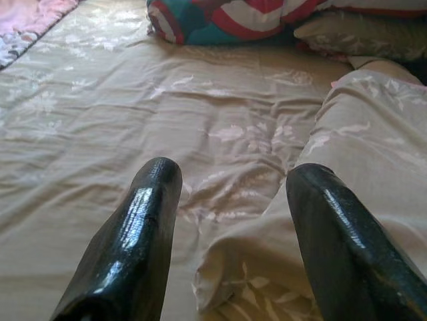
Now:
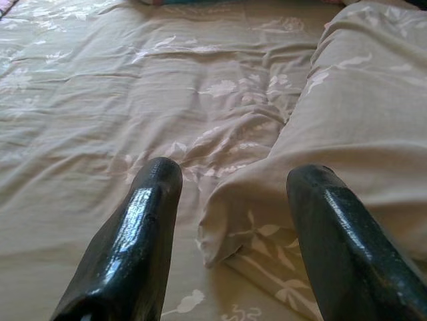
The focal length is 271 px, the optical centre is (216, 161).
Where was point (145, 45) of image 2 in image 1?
[164, 81]
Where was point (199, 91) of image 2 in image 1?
[209, 134]
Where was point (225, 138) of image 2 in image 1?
[229, 184]
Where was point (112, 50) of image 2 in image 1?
[133, 83]
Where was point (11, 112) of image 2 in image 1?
[34, 134]
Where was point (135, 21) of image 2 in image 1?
[157, 57]
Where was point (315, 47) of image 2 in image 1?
[320, 103]
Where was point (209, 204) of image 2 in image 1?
[208, 253]
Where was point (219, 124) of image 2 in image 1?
[224, 168]
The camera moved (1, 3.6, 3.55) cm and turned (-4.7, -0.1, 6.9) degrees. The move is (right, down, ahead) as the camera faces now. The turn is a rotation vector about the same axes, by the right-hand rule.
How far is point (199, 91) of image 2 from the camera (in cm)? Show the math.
Match in image 1: (209, 134)
Lens distortion: small
With the camera's turn undone = (209, 134) rotated by (4.7, 0.1, -6.9) degrees = (205, 112)
Parallax in y = 112 - 91 = 21 px
Pixels from centre = 112 - 161 = -49 px
Depth = (focal length * move down - pixels from centre * move ahead) / parallax = (271 * 3.6 - (-49) * 3.55) / 21 = (975.6 - (-173.95)) / 21 = 1149.55 / 21 = 54.7 cm
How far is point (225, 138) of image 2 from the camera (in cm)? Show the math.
Match in image 1: (229, 184)
Lens distortion: small
With the camera's turn undone = (229, 184) rotated by (4.7, 0.1, -6.9) degrees = (231, 160)
Parallax in y = 160 - 138 = 22 px
Pixels from centre = 160 - 161 = -1 px
Depth = (focal length * move down - pixels from centre * move ahead) / parallax = (271 * 3.6 - (-1) * 3.55) / 22 = (975.6 - (-3.55)) / 22 = 979.15 / 22 = 44.5 cm
